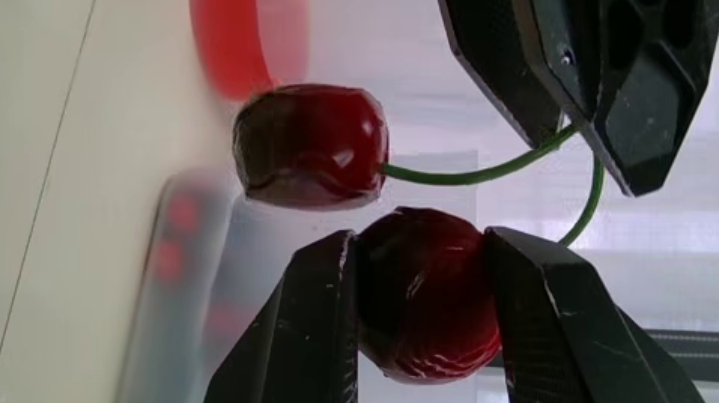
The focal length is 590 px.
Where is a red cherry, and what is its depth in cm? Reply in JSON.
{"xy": [424, 296], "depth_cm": 9.1}
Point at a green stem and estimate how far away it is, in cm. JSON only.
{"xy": [558, 137], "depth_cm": 11.1}
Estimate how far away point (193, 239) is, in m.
0.390
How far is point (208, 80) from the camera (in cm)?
48.3
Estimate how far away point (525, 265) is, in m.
0.080
